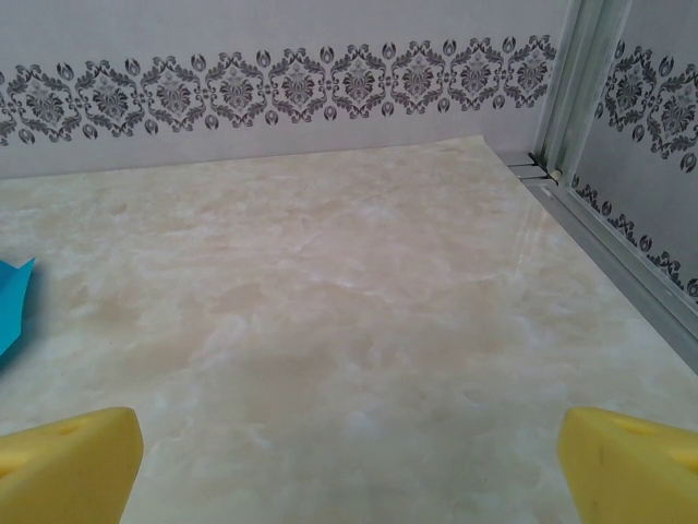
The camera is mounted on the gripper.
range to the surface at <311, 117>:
41.3 cm
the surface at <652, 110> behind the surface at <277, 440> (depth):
14.1 cm
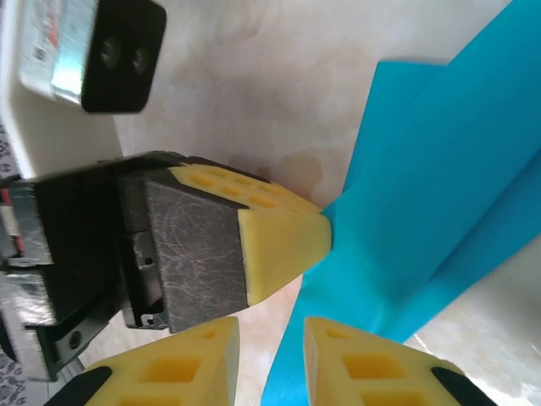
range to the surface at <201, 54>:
19.2 cm
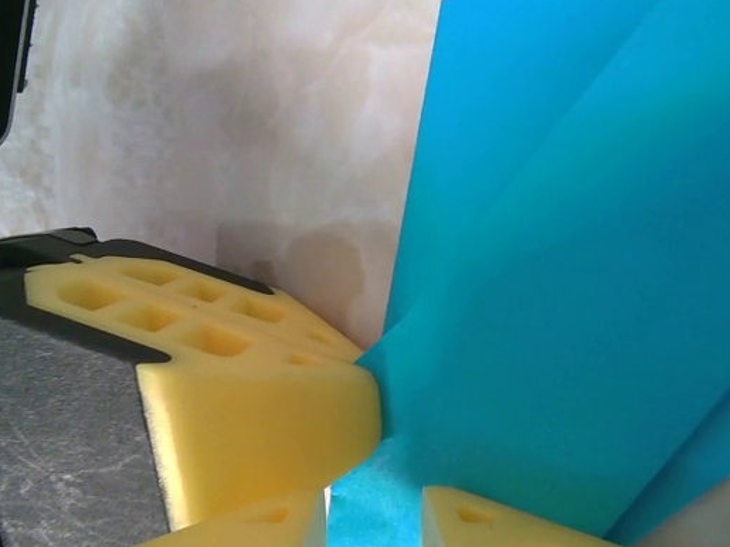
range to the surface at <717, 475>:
6.3 cm
